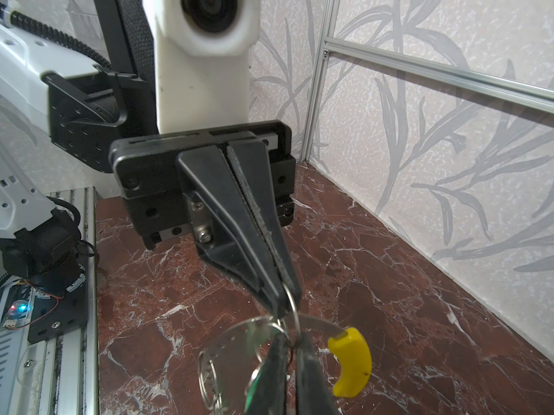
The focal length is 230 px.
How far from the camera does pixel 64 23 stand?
50.6cm

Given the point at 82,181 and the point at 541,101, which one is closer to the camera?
the point at 541,101

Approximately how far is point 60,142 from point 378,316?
1.746 feet

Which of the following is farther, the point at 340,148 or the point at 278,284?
the point at 340,148

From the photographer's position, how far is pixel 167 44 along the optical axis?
0.10 meters

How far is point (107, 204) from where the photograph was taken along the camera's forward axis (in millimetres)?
638

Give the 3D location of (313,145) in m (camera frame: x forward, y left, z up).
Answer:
(0.960, -0.154, 0.240)

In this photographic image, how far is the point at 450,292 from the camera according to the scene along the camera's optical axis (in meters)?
0.53

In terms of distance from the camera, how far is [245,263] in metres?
0.12

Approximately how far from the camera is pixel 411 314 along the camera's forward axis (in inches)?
18.71

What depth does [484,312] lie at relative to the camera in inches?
19.39

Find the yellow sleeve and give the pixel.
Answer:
(350, 360)

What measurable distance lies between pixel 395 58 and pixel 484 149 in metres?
0.29

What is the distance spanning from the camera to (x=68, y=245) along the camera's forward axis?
0.39 meters

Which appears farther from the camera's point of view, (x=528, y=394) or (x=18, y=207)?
(x=528, y=394)

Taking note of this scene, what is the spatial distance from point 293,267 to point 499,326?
638mm

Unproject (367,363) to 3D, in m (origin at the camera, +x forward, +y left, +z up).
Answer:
(0.104, -0.042, -0.067)

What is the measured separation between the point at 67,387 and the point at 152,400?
119mm

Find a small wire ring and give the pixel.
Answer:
(202, 377)
